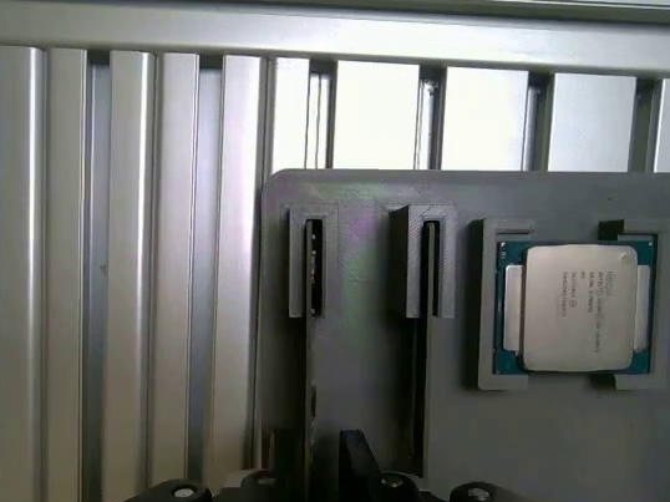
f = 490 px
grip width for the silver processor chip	0.038 m
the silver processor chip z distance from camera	0.161 m
